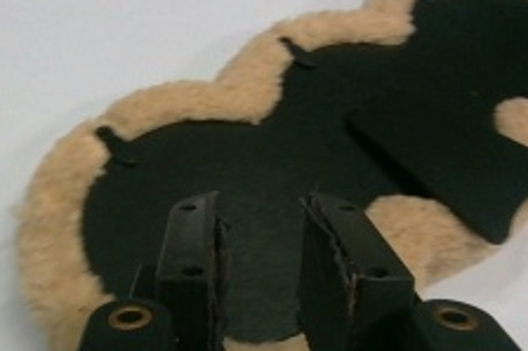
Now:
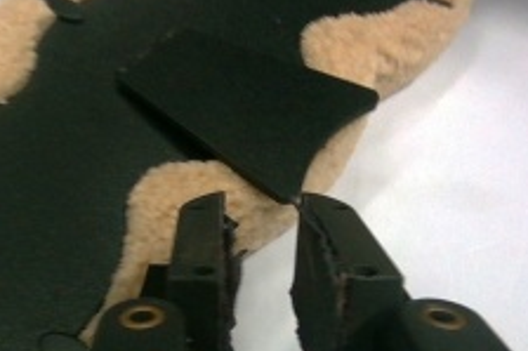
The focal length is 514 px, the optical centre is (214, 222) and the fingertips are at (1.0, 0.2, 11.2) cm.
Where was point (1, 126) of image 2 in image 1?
[255, 142]
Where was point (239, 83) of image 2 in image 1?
[451, 140]
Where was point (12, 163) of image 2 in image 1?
[267, 173]
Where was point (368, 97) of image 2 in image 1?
out of view
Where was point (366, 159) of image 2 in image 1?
out of view
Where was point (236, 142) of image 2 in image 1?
[454, 187]
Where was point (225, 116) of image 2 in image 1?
[442, 165]
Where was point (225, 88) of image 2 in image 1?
[439, 142]
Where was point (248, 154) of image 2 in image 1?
[464, 198]
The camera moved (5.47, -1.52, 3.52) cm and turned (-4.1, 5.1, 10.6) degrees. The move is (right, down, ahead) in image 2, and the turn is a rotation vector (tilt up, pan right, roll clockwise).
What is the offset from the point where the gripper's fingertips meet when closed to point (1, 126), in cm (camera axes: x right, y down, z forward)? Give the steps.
Same point in image 1: (255, 142)
Lens distortion: small
Corrected for the turn = (255, 142) rotated by (4.1, -5.1, -10.6) degrees = (191, 102)
Parallax in x = 191 - 1 = 190 px
Pixels from centre = 191 - 214 = -23 px
Depth = (focal length · move right - pixels from centre · move ahead) / parallax = (514 · 5.47 - (-23) · 3.52) / 190 = (2811.58 - (-80.96)) / 190 = 2892.54 / 190 = 15.2 cm
Right of the camera = (x - centre x) · depth / focal length = (1 - 214) · 15.2 / 514 = -6.3 cm
Down from the camera = (y - centre y) · depth / focal length = (126 - 222) · 15.2 / 514 = -2.8 cm
Offset = (right, down, depth) - fingertips = (-6.3, -2.8, 15.2) - (1.0, 0.2, 11.2) = (-7.3, -3.0, 4.0) cm
Would the fingertips close on that exact spot? no
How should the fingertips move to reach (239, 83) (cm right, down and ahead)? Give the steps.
Same point in image 1: (451, 140)
Lens distortion: small
Corrected for the turn = (451, 140) rotated by (4.1, -5.1, -10.6) degrees = (379, 68)
Parallax in x = 379 - 239 = 140 px
Pixels from centre = 379 - 214 = 165 px
Depth = (focal length · move right - pixels from centre · move ahead) / parallax = (514 · 5.47 - 165 · 3.52) / 140 = (2811.58 - 580.8) / 140 = 2230.78 / 140 = 15.9 cm
Right of the camera = (x - centre x) · depth / focal length = (239 - 214) · 15.9 / 514 = 0.8 cm
Down from the camera = (y - centre y) · depth / focal length = (83 - 222) · 15.9 / 514 = -4.3 cm
Offset = (right, down, depth) - fingertips = (0.8, -4.3, 15.9) - (1.0, 0.2, 11.2) = (-0.2, -4.5, 4.7) cm
Would the fingertips close on that exact spot? no
